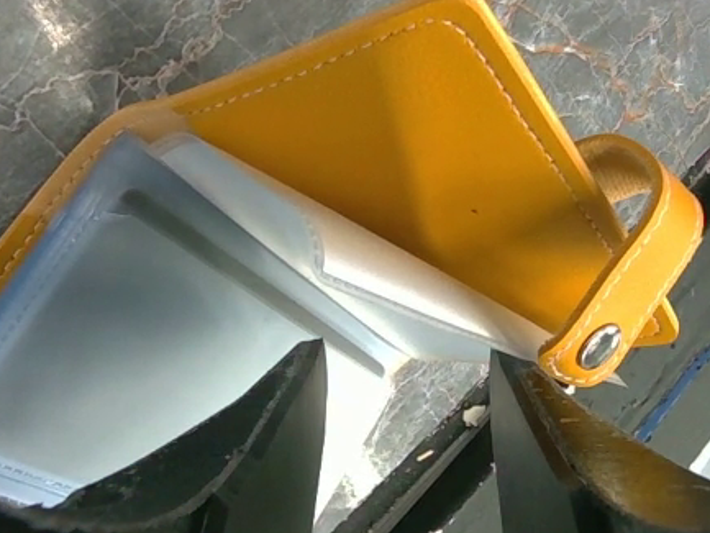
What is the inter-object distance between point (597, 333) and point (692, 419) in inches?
9.55

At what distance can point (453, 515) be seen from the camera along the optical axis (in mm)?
235

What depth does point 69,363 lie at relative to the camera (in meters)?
0.144

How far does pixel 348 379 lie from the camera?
18.7cm

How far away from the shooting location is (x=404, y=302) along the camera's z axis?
121 mm

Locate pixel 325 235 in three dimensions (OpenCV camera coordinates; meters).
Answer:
(-0.005, -0.005, 0.116)

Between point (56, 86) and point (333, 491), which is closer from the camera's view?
point (56, 86)

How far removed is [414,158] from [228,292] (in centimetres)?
6.2

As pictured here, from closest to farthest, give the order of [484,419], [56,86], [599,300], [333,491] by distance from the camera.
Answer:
[599,300] → [56,86] → [333,491] → [484,419]

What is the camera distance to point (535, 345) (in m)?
0.134

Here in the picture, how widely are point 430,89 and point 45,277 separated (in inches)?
3.03

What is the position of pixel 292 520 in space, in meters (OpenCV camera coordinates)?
(-0.009, 0.037, 0.104)

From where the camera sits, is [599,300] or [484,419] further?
[484,419]

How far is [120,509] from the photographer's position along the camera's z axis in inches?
2.71

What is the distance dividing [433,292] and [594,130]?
134 millimetres

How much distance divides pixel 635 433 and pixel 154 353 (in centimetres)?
22.0

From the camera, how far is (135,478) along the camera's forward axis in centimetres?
8.1

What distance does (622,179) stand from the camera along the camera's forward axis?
0.405 feet

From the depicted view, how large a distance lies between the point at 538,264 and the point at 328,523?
0.112m

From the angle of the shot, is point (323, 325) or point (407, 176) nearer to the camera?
point (407, 176)

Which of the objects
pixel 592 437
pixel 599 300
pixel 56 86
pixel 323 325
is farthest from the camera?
pixel 323 325

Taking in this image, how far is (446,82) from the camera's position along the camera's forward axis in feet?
0.355

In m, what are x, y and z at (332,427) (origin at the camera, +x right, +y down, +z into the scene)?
(-0.006, 0.043, 0.189)
